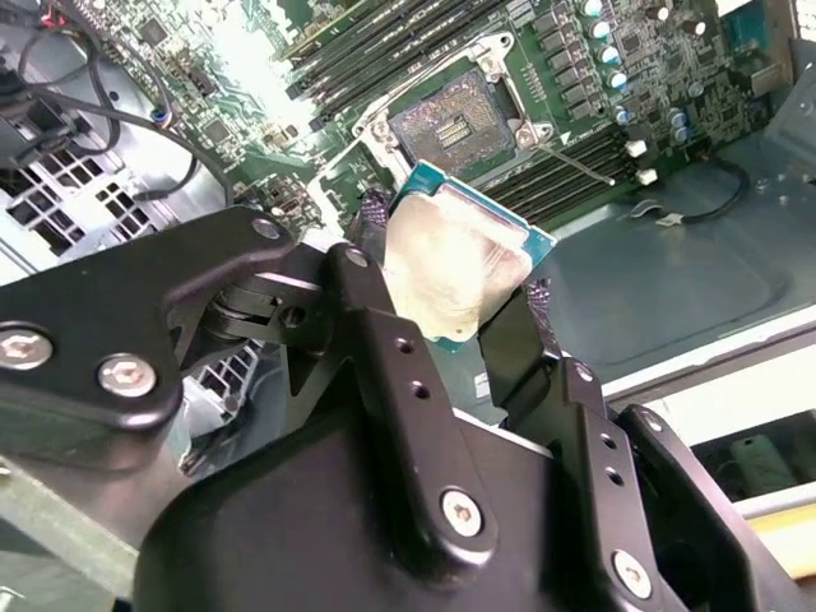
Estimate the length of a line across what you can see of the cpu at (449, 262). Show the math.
Physical span ≈ 4.2 cm
Edges: (386, 224), (507, 298)
Apparent span = √((507 - 386)² + (298 - 224)²) = 142 px
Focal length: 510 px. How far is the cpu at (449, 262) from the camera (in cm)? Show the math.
Distance from the camera = focal length × physical span / apparent span = 510 × 4.2 / 142 = 15.1 cm
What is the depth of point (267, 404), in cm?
37.2
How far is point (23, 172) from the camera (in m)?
0.271
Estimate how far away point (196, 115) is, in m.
0.297
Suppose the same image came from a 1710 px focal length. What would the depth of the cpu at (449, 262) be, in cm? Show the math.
Distance from the camera = focal length × physical span / apparent span = 1710 × 4.2 / 142 = 50.6 cm
